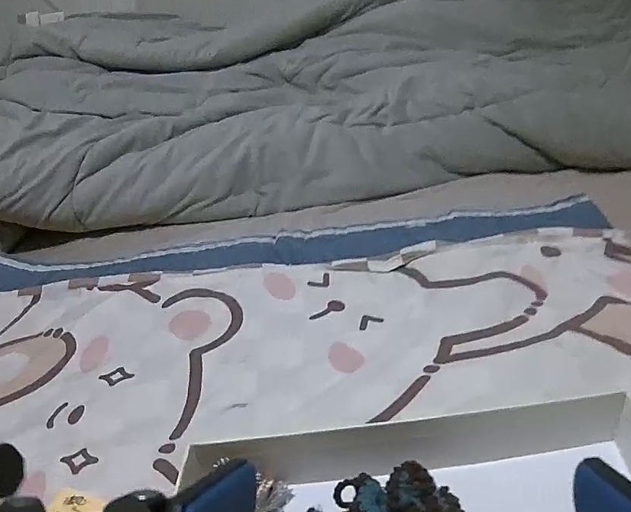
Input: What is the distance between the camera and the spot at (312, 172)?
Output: Approx. 31.2 inches
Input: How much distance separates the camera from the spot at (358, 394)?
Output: Approx. 18.0 inches
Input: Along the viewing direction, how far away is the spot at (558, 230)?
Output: Approx. 24.1 inches
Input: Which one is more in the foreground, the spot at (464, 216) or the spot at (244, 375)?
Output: The spot at (244, 375)
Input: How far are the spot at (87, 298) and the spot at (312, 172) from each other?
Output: Approx. 13.8 inches
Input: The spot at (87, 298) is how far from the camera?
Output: Approx. 24.2 inches
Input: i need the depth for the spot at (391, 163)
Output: Approx. 31.1 inches
